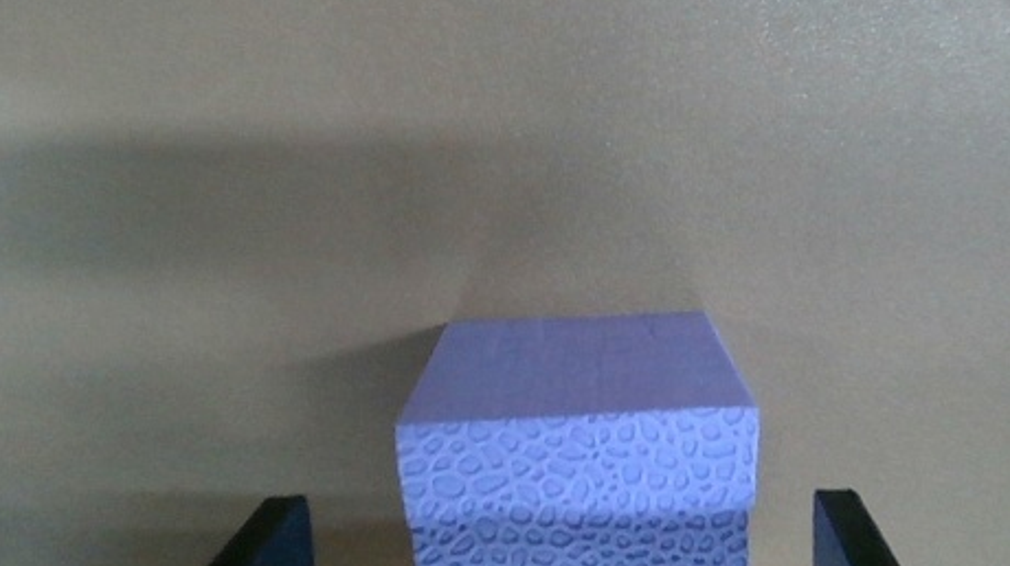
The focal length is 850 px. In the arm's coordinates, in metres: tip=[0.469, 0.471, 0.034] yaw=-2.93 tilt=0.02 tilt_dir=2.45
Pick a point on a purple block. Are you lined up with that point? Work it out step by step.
Purple block: pixel (578, 453)
Spot straight below the gripper: (563, 507)
Error right in the picture ≈ 0.004 m
Error up in the picture ≈ 0.023 m
Picture right, in the arm's axes = (cos(yaw), sin(yaw)) = (cos(-2.93), sin(-2.93)) = (-0.978, -0.210)
Picture up, in the arm's axes = (-sin(yaw), cos(yaw)) = (0.210, -0.978)
Move = error right × picture right + error up × picture up = 0.004 × (-0.978, -0.210) + 0.023 × (0.210, -0.978) = (0.001, -0.023) m
Goal = tip + move = (0.469, 0.471) + (0.001, -0.023) = (0.470, 0.448) m
Length of the move = √(0.001² + (-0.023)²) = 0.023 m
Lined up (within 0.02 m)? 0.023 ≥ 0.02, so no
